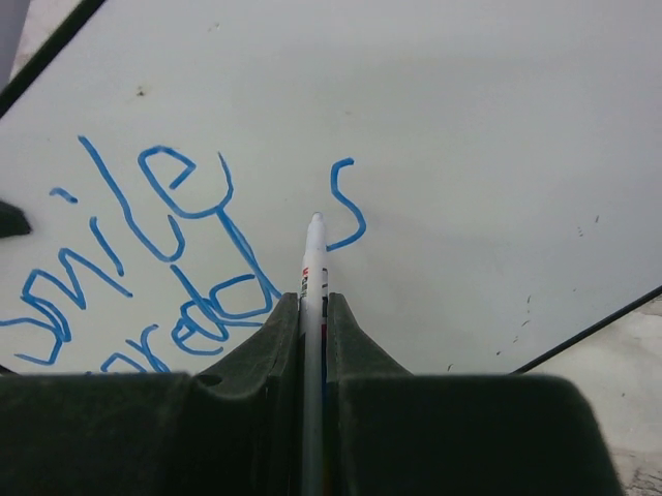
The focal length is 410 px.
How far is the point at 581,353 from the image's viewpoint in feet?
0.89

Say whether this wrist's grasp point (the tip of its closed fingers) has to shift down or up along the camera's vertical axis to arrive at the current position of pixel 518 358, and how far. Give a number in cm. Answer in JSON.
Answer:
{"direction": "down", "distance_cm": 4.9}

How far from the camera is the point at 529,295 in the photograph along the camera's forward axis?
0.770ft

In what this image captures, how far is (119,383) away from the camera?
0.03 meters

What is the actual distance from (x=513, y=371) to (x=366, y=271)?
12.7 centimetres

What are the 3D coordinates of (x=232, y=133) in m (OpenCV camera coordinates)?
(-0.045, -0.052, 0.181)

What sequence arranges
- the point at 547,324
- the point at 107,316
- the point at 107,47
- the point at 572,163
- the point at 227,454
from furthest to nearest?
1. the point at 547,324
2. the point at 107,316
3. the point at 572,163
4. the point at 107,47
5. the point at 227,454

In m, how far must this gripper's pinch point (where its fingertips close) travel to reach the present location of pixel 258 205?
0.07

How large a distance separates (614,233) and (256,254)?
0.20 meters

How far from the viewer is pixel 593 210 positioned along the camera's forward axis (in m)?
0.21

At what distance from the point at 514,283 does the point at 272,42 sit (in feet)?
0.58

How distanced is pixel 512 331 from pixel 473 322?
27 mm

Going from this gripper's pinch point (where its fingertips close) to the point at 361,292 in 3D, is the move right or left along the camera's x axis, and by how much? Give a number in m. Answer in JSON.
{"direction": "right", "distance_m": 0.021}

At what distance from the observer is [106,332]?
0.23 metres

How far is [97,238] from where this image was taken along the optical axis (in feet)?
0.66

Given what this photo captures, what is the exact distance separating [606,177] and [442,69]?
0.343ft

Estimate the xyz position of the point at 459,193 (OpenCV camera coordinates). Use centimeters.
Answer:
(6.3, -2.8, 20.2)

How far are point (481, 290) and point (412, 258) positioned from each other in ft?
0.16

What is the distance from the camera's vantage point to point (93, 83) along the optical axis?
0.548 feet

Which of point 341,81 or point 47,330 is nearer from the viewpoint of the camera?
point 341,81

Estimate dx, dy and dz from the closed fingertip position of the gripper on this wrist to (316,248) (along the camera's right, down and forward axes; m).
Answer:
(-0.001, -0.020, 0.009)

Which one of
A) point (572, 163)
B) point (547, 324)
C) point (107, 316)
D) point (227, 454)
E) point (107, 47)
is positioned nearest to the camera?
point (227, 454)

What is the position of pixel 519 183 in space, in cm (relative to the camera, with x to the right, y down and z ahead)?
(9.3, -3.4, 20.2)

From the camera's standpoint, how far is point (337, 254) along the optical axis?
21.3cm

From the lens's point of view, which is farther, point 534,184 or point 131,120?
point 534,184

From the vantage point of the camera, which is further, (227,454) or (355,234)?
(355,234)

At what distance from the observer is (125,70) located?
16.6 cm
